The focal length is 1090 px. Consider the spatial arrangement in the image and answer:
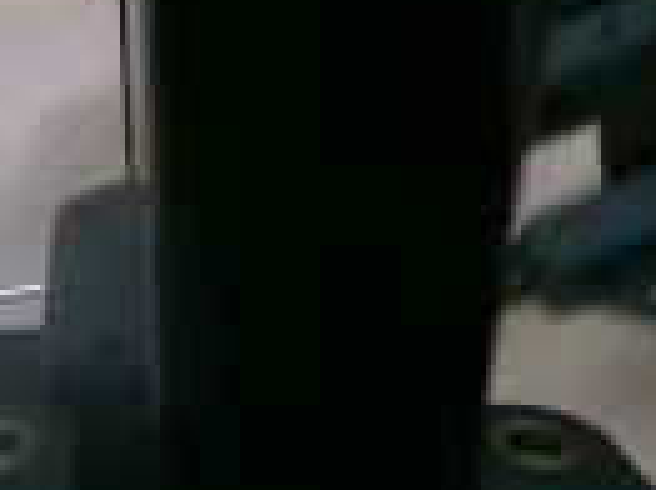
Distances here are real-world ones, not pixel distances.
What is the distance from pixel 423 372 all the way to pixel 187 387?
0.01 m

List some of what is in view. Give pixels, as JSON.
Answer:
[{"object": "dark vertical band", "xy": [343, 107]}]

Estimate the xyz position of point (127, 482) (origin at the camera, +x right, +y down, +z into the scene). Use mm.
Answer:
(-15, 18, 80)

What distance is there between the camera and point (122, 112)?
0.846 ft

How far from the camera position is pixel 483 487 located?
7.5cm

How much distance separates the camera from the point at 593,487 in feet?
0.25

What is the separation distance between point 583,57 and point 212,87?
0.529ft

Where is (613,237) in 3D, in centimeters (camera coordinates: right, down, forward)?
(4.2, -0.1, 17.9)

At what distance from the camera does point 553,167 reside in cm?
29.1

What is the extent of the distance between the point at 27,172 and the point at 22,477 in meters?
0.18

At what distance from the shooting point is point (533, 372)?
26.0 cm

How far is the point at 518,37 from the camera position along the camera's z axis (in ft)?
0.17

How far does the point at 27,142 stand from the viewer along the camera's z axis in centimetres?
24.5

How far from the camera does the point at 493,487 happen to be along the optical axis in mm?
75
